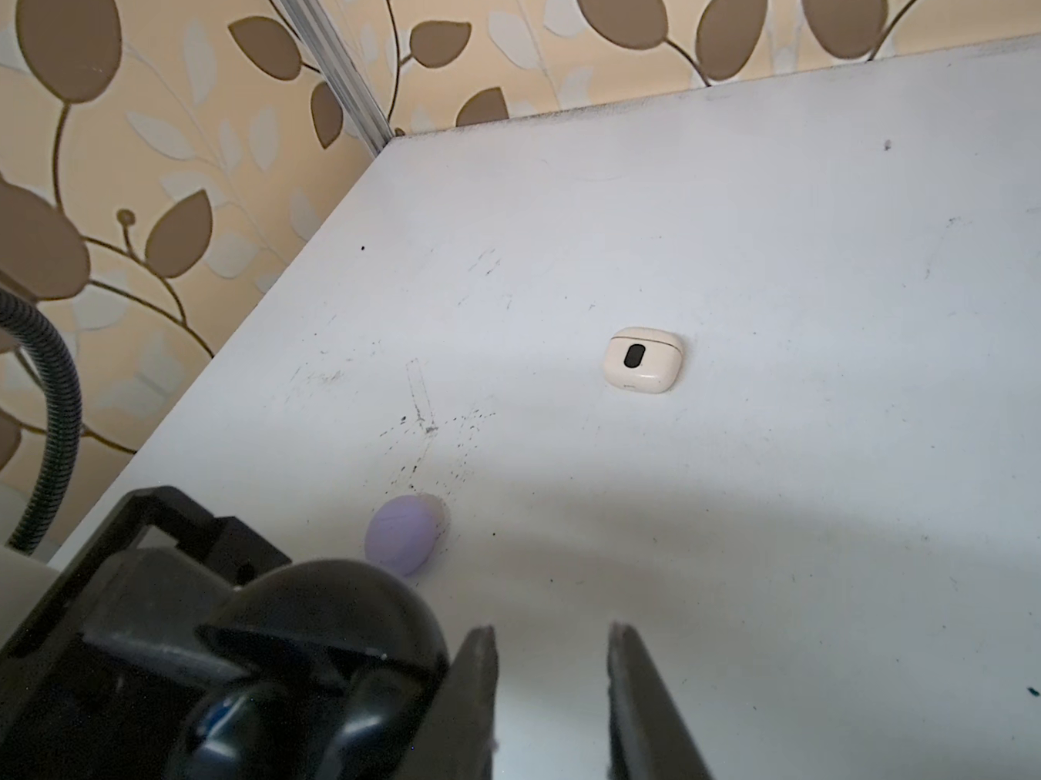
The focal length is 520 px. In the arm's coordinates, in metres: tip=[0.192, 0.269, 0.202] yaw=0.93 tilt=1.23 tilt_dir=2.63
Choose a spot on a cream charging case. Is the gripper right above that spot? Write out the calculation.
Cream charging case: pixel (641, 363)
Going straight down, the gripper lands at: (692, 779)
Error right in the image ≈ 0.010 m (as if seen from straight overhead; perspective puts the point's pixel left of the landing spot)
Error up in the image ≈ 0.207 m
Image right, in the arm's axes = (cos(yaw), sin(yaw)) = (cos(0.93), sin(0.93)) = (0.598, 0.802)
Image up, in the arm's axes = (-sin(yaw), cos(yaw)) = (-0.802, 0.598)
Move = error right · image right + error up · image up = 0.010 · (0.598, 0.802) + 0.207 · (-0.802, 0.598) = (-0.160, 0.132) m
Target = tip + move = (0.192, 0.269) + (-0.160, 0.132) = (0.032, 0.401) m
Length of the move = √((-0.160)² + 0.132²) = 0.207 m
Lined up (within 0.02 m)? 0.207 ≥ 0.02, so no
